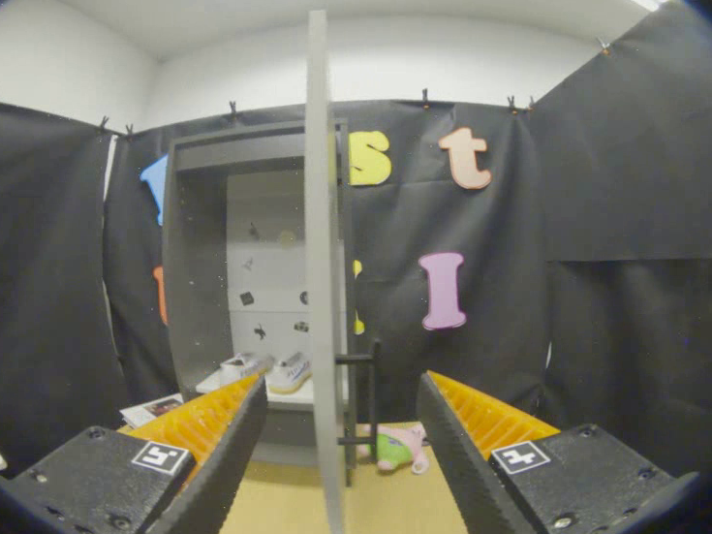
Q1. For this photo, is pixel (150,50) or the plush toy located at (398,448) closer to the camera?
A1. The plush toy located at (398,448).

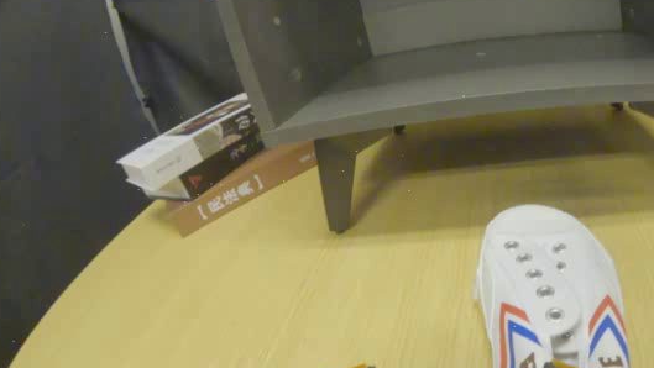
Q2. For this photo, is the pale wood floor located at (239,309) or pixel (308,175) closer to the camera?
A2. The pale wood floor located at (239,309).

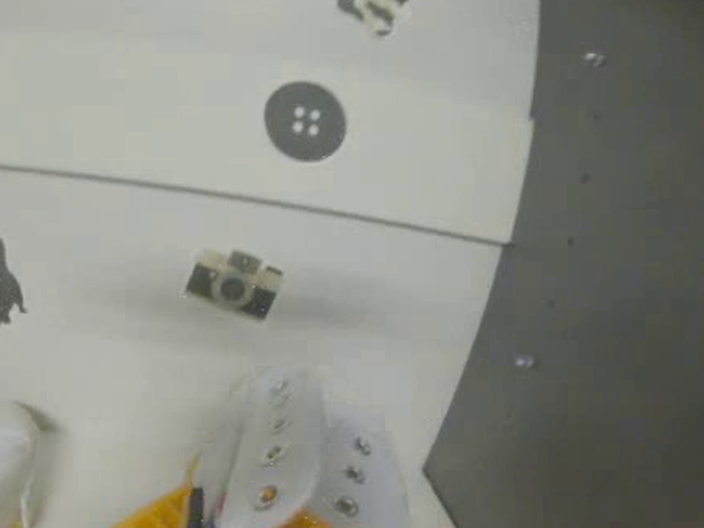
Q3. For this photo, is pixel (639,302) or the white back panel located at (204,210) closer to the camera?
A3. Pixel (639,302).

